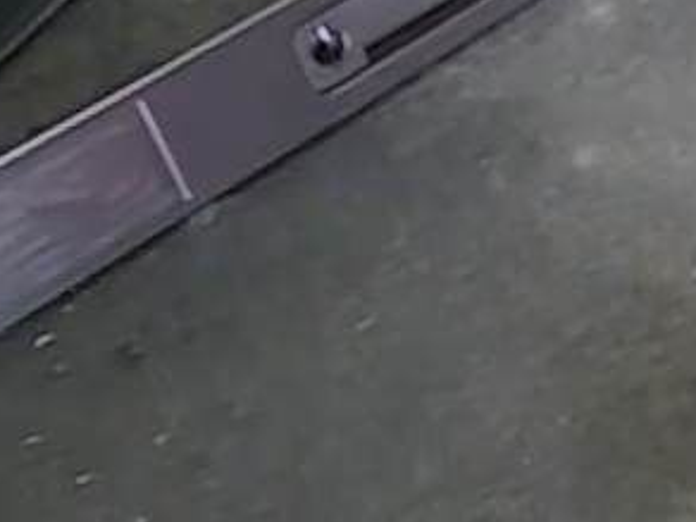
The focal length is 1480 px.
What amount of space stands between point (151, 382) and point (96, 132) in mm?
45

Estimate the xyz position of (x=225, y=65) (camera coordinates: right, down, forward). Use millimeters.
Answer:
(-22, -36, 271)

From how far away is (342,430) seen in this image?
0.234m

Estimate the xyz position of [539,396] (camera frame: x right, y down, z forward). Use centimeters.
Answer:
(3.0, 2.1, 23.2)

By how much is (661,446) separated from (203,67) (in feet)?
0.351

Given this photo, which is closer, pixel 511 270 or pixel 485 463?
pixel 485 463

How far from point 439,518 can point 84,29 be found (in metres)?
0.149

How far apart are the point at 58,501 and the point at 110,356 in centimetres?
3.0

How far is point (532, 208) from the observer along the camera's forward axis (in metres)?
0.262

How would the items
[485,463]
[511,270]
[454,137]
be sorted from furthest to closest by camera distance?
[454,137]
[511,270]
[485,463]

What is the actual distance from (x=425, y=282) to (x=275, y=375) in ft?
0.101

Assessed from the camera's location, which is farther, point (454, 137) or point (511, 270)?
point (454, 137)

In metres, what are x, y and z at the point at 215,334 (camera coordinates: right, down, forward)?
(-0.022, 0.012, 0.253)

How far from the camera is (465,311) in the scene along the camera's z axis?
248 millimetres

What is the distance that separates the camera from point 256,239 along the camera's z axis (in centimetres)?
26.9

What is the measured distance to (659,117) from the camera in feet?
0.902

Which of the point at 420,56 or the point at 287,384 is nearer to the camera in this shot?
the point at 287,384

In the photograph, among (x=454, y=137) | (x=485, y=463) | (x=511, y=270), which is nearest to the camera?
(x=485, y=463)

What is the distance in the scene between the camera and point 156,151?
26.6cm

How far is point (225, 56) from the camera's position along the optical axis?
270mm

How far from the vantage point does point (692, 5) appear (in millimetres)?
297

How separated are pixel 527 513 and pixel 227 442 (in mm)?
49

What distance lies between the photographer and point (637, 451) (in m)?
0.222
